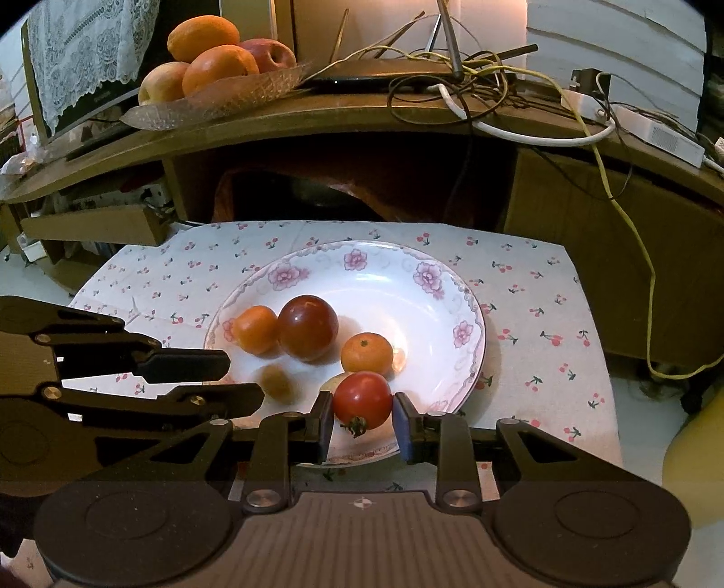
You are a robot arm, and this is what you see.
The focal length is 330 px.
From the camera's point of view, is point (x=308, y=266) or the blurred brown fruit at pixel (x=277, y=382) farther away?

Point (x=308, y=266)

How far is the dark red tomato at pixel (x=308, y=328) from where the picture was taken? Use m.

Approximately 0.202 meters

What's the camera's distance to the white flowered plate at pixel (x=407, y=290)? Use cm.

Approximately 25.2 centimeters

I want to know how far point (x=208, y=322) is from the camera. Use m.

Approximately 0.269 meters

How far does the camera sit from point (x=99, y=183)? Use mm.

Approximately 433 millimeters

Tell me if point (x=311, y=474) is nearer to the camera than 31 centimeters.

Yes

